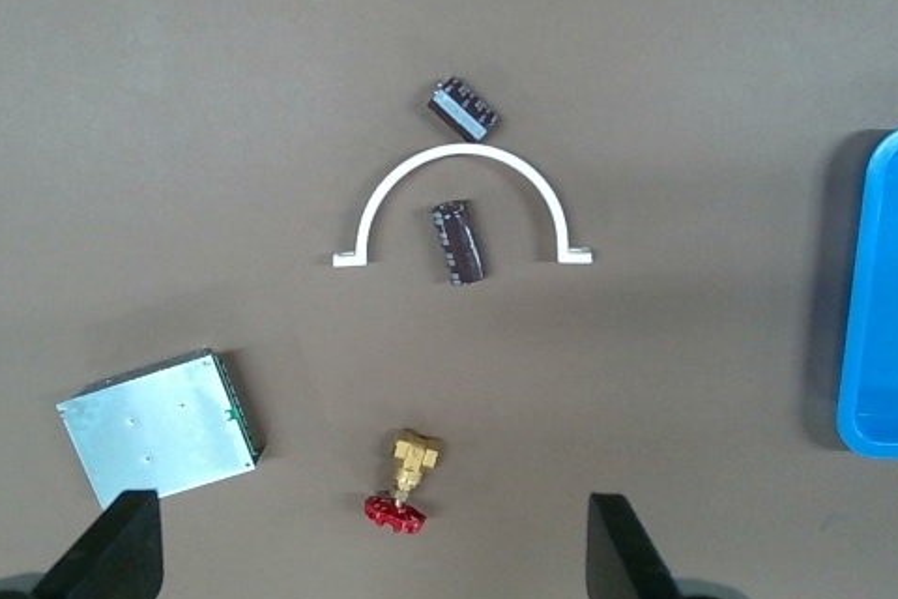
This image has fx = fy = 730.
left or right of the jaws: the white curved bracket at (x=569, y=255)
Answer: right
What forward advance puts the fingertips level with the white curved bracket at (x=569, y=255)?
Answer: 15.7 inches
